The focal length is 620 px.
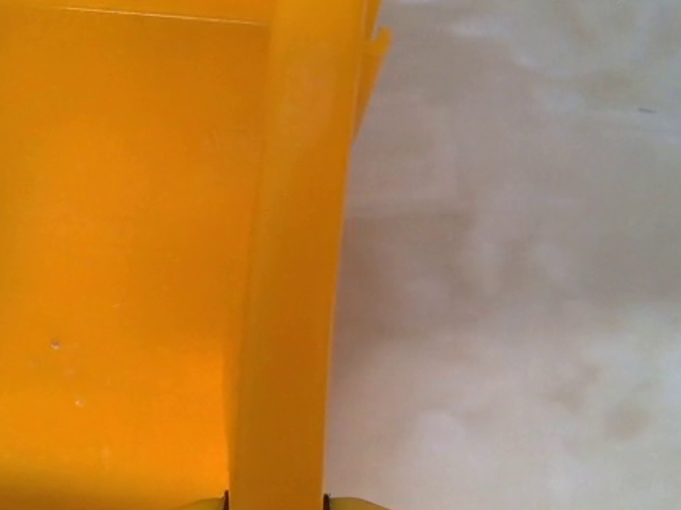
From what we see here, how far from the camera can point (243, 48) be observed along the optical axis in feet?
0.455

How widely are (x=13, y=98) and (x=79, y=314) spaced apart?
5.2cm

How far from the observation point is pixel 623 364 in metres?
0.149

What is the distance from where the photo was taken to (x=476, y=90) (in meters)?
0.151

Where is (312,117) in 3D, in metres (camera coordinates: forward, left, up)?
(0.071, 0.003, 0.015)

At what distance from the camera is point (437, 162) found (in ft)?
0.490

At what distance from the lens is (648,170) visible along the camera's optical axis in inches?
5.98

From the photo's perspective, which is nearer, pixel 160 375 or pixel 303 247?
pixel 303 247

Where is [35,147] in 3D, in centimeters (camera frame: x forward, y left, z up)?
(13.6, 6.9, 2.5)

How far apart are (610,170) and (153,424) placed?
0.394 ft

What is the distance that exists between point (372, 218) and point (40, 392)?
8.6 centimetres

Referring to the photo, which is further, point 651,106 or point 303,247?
point 651,106

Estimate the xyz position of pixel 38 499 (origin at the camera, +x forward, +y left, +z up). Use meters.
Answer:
(0.132, 0.069, -0.056)

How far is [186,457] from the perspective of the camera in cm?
13.4

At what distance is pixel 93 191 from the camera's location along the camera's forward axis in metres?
0.137

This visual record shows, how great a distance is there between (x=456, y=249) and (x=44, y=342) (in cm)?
9.7

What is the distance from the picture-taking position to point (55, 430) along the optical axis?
0.434ft

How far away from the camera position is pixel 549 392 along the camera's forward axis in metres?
0.147

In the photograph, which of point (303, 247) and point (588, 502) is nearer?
point (303, 247)

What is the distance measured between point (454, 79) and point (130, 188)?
0.079m
